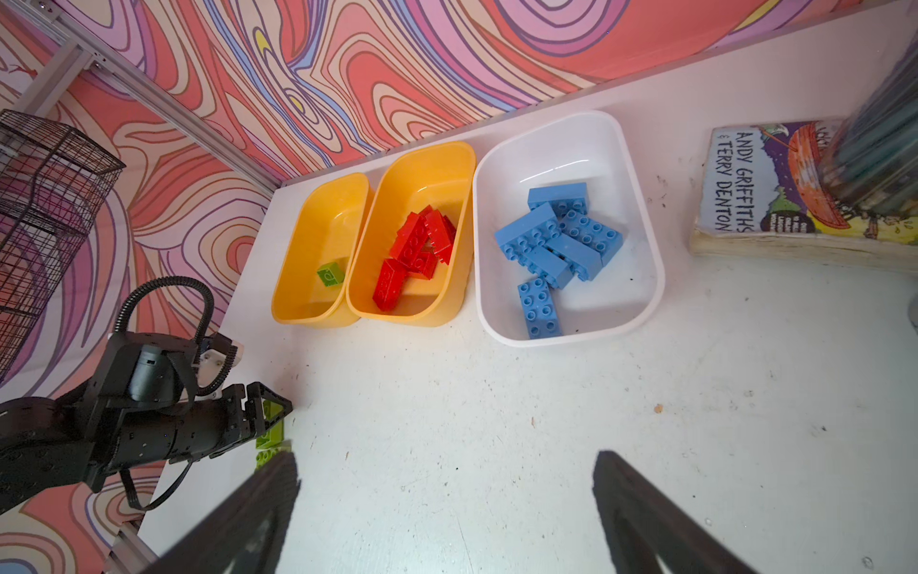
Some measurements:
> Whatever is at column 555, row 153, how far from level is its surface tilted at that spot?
~80°
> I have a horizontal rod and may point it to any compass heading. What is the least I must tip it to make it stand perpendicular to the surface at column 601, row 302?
~89°
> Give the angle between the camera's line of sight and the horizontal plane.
~54°
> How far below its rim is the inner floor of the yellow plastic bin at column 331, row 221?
~6.2 centimeters
